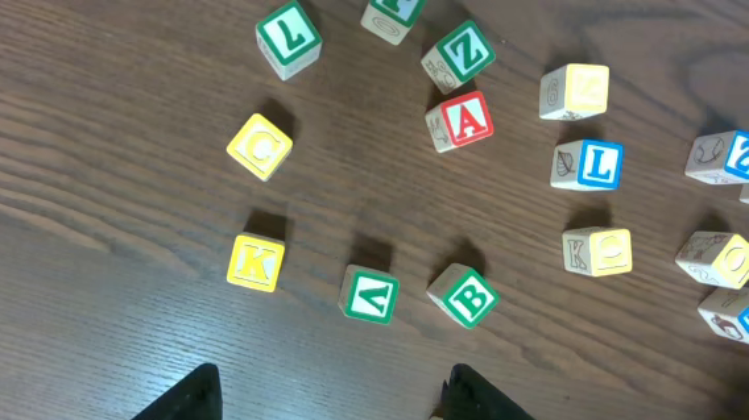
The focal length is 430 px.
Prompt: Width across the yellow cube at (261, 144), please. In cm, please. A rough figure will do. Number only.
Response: 3

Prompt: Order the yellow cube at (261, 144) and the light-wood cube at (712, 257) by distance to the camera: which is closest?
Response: yellow cube

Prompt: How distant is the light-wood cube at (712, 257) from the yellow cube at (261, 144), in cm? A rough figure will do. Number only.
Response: 32

